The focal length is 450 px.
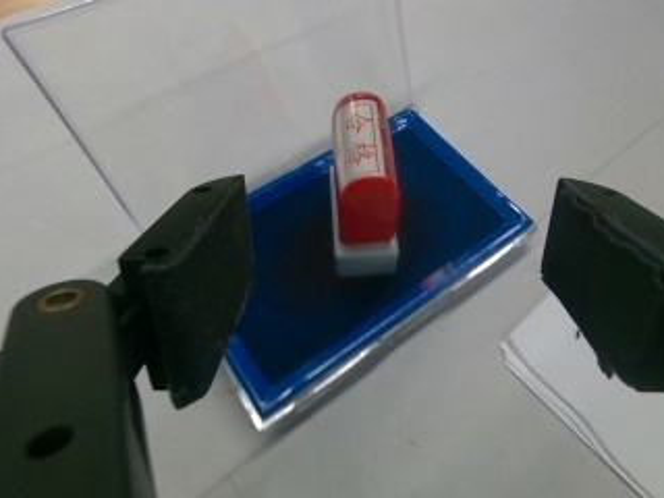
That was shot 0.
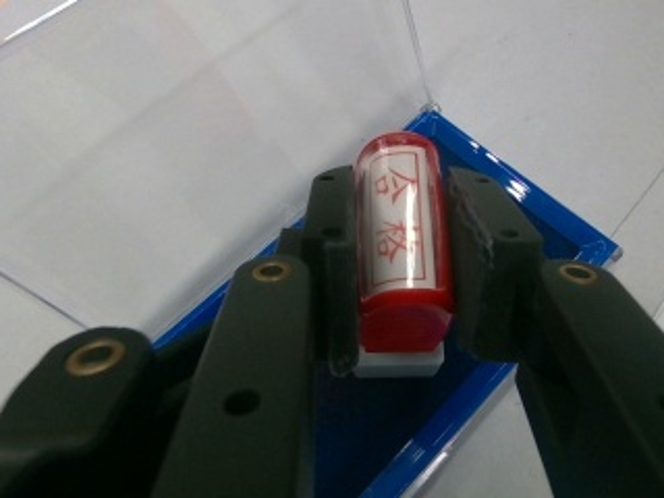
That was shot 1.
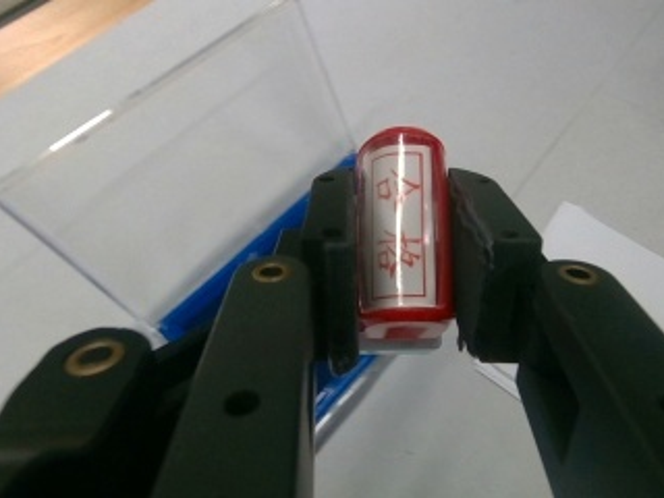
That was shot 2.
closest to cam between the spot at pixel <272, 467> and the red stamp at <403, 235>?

The spot at pixel <272, 467>

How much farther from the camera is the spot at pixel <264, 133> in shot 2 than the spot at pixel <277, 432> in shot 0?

3.0 inches

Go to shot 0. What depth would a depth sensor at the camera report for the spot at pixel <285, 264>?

About 7.1 inches

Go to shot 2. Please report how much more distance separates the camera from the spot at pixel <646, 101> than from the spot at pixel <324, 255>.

About 7.2 inches

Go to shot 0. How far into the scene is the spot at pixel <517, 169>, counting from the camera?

About 8.6 inches

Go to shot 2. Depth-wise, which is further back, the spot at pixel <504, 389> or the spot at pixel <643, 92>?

The spot at pixel <643, 92>

